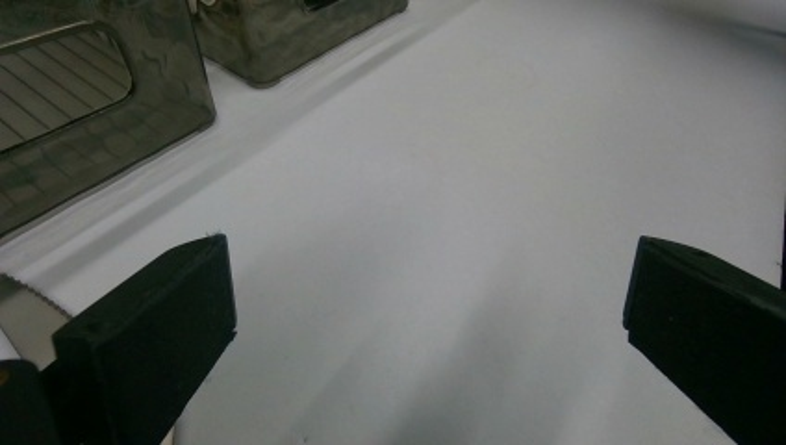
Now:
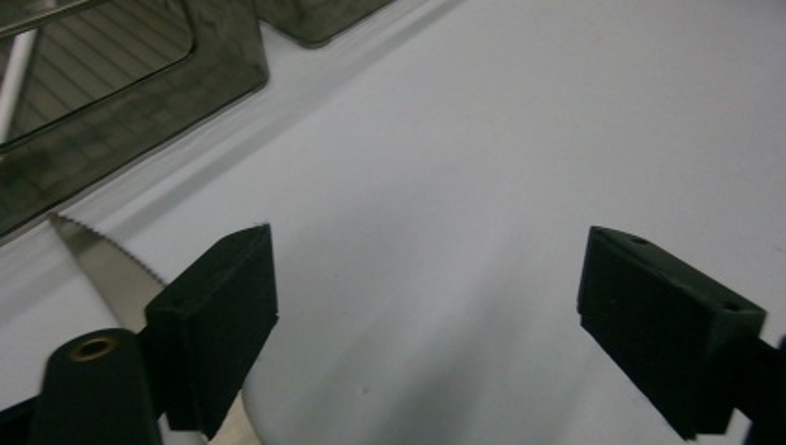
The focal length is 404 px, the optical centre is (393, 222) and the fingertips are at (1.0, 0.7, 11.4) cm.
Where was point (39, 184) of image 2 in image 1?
out of view
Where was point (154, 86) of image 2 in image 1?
[93, 126]
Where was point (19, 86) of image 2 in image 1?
out of view
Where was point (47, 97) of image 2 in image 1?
out of view
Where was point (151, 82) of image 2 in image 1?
[89, 122]
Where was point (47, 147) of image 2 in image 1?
out of view
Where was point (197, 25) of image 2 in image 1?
[138, 65]
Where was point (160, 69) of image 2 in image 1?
[101, 108]
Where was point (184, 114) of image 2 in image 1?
[124, 154]
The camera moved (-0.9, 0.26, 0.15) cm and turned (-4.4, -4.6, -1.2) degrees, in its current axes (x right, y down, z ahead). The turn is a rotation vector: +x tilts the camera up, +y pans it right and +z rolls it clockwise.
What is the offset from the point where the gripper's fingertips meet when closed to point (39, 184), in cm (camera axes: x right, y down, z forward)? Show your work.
In image 1: out of view, so can't triangulate
Depth: about 14.5 cm
Right of the camera = (x - centre x) * depth / focal length = (39 - 393) * 14.5 / 404 = -12.7 cm
Down from the camera = (y - centre y) * depth / focal length = (184 - 222) * 14.5 / 404 = -1.4 cm
From the fingertips = (right, down, depth) - fingertips = (-12.7, -1.4, 14.5) - (1.0, 0.7, 11.4) = (-13.7, -2.1, 3.1) cm
Would the fingertips close on that exact spot? no
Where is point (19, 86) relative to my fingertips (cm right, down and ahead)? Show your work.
In image 1: out of view, so can't triangulate
Depth: about 18.3 cm
Right of the camera: about -17.1 cm
Down from the camera: about -6.3 cm
From the fingertips = (right, down, depth) - fingertips = (-17.1, -6.3, 18.3) - (1.0, 0.7, 11.4) = (-18.1, -7.0, 6.9) cm
Would the fingertips close on that exact spot? no
